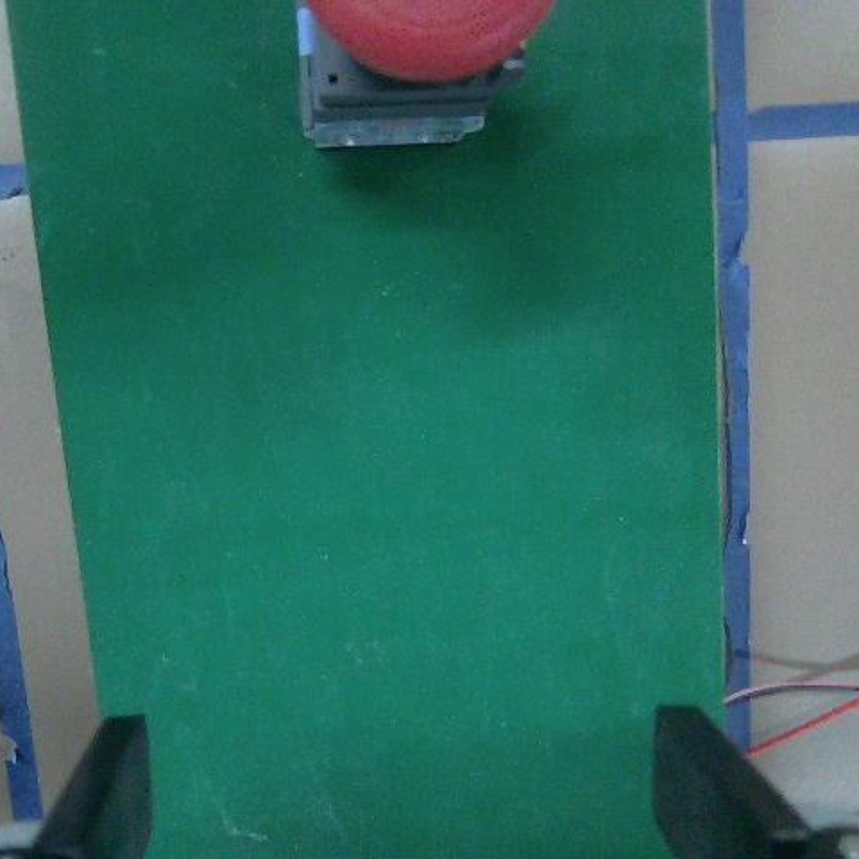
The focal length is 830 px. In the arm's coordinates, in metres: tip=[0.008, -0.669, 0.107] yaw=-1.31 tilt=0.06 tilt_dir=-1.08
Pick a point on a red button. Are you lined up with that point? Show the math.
Red button: at (412, 40)
Going straight down, the gripper lands at: (377, 660)
Error right in the picture ~ 0.002 m
Error up in the picture ~ 0.119 m
Picture right, in the arm's axes = (cos(yaw), sin(yaw)) = (cos(-1.31), sin(-1.31)) = (0.258, -0.966)
Picture up, in the arm's axes = (-sin(yaw), cos(yaw)) = (0.966, 0.258)
Move = error right * picture right + error up * picture up = 0.002 * (0.258, -0.966) + 0.119 * (0.966, 0.258) = (0.115, 0.029) m
Goal = tip + move = (0.008, -0.669) + (0.115, 0.029) = (0.123, -0.640) m
Distance to move = sqrt(0.115**2 + 0.029**2) = 0.119 m
Lined up (within 0.02 m)? 0.119 >= 0.02, so no
